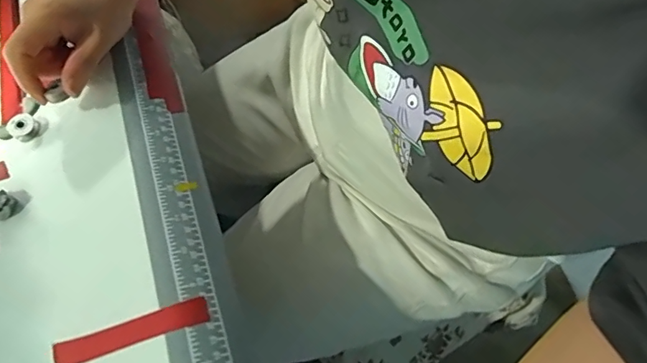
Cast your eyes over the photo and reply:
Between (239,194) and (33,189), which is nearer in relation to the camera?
(33,189)

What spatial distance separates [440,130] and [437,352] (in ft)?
1.42

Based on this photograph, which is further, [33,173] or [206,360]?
[33,173]

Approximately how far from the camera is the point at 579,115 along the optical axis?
0.20m

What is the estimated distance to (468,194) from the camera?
0.901 ft

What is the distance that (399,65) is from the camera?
10.79 inches

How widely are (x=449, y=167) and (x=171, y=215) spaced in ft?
0.65

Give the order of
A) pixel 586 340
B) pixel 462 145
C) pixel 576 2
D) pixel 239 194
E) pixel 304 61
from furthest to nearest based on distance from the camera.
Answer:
pixel 239 194 > pixel 304 61 > pixel 586 340 > pixel 462 145 > pixel 576 2

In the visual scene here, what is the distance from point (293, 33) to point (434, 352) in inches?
16.62

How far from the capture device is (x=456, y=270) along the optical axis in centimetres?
47.2

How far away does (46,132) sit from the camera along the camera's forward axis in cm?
38.1

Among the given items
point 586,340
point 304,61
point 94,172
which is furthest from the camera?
point 304,61

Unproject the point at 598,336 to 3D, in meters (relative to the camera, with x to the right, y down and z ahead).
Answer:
(0.171, 0.097, 0.319)

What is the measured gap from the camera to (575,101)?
20.6 cm

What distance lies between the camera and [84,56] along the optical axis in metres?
0.37

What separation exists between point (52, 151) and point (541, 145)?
34.4 cm

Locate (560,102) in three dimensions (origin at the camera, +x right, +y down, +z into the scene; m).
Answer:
(0.100, -0.034, 0.211)

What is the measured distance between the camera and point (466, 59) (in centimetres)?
24.1

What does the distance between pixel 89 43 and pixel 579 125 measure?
341mm

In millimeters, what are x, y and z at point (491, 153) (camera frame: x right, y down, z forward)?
(81, -14, 240)

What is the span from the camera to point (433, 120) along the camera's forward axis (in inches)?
10.16

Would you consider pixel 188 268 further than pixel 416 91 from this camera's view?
Yes

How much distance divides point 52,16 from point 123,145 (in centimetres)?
11.0
